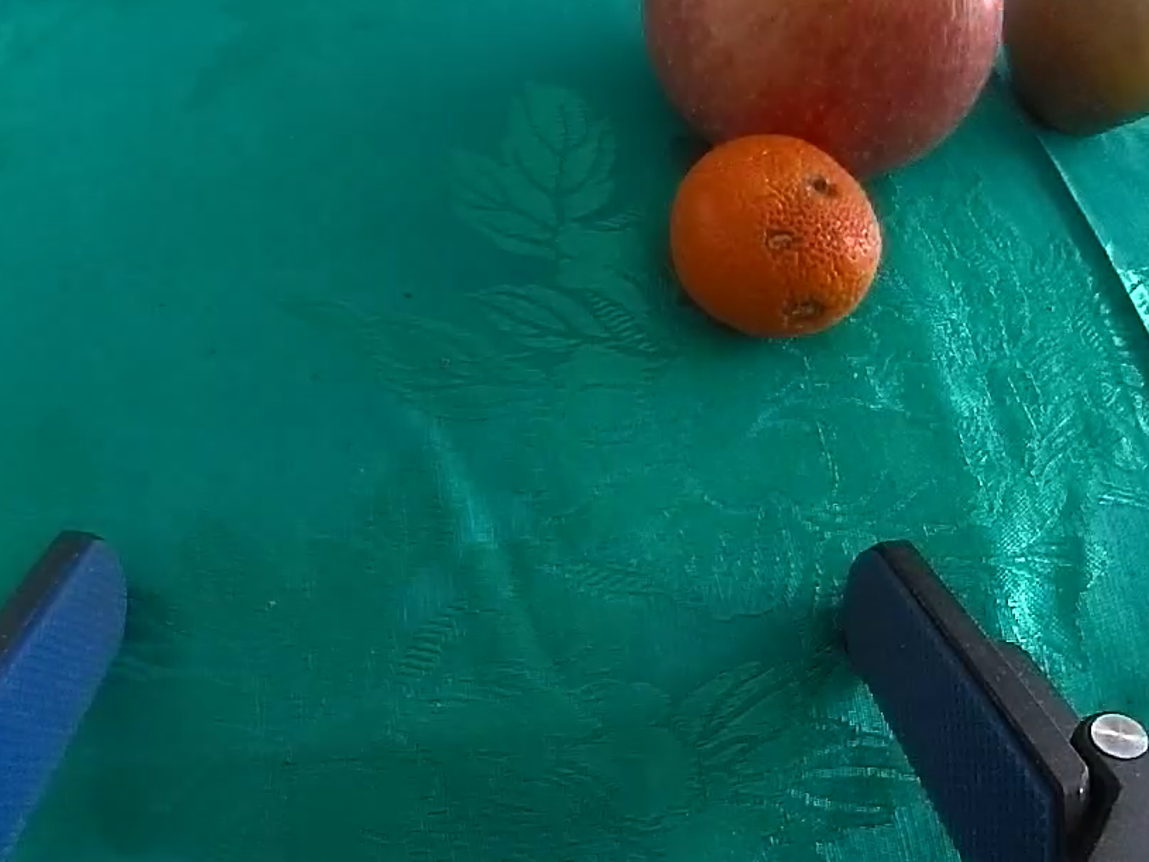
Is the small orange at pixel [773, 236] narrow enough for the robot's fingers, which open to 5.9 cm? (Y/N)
Y.
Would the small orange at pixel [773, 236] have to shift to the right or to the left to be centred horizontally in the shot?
Left.
